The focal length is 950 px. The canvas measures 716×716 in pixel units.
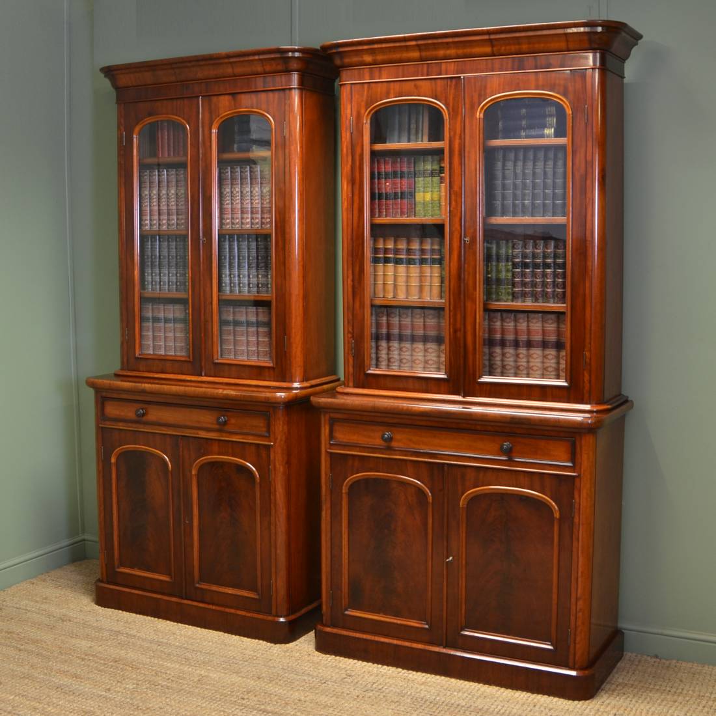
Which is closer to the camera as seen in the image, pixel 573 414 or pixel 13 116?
pixel 573 414

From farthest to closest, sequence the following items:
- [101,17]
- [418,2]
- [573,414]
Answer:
[101,17], [418,2], [573,414]

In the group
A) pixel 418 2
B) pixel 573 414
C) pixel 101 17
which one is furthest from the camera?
pixel 101 17

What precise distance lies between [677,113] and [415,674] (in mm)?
2178

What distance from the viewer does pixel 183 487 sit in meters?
3.79

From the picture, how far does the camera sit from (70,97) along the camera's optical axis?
446 cm

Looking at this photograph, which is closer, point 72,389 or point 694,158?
point 694,158

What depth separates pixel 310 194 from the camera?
11.8 ft

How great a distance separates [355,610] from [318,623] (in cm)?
17

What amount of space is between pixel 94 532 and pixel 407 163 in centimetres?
251

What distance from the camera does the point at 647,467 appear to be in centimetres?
346

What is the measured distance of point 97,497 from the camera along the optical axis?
4051 millimetres

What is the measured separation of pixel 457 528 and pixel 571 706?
68cm

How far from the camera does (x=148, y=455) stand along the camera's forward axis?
3867 mm

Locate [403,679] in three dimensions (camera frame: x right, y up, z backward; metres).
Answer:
(0.16, -1.13, -3.31)

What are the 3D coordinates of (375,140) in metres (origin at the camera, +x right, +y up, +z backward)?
(0.06, 0.77, -3.36)

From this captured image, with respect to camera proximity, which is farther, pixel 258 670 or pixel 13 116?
pixel 13 116

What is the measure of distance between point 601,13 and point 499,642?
2246 millimetres

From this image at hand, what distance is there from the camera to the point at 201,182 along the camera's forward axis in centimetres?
369

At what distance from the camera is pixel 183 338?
3.81 metres

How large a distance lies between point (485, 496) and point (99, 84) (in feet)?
8.79

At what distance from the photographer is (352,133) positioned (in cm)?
337

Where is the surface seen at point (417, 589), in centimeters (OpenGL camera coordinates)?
(21, -83, -338)
